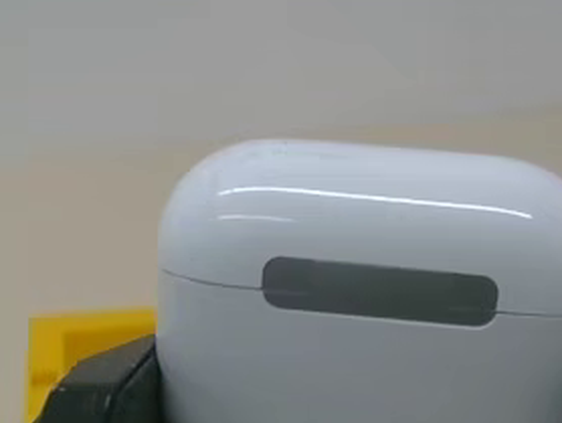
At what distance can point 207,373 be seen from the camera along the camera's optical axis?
86mm

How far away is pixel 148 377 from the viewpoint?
0.09 metres

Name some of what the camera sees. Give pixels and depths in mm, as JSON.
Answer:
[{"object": "white case", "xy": [383, 320], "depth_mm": 82}]

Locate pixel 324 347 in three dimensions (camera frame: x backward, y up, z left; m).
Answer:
(-0.083, -0.014, -0.005)

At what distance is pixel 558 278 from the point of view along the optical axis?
79 mm

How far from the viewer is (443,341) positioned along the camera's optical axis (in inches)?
3.21

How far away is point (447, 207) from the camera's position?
0.267ft

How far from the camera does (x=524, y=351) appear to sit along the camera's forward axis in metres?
0.08

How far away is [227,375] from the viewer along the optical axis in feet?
0.28

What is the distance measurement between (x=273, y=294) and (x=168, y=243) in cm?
1.3

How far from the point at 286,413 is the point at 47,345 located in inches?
6.15

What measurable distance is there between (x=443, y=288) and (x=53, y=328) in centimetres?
17.4

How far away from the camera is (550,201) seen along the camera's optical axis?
0.268ft

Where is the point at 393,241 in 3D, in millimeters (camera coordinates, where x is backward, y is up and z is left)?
(-81, -3, -11)
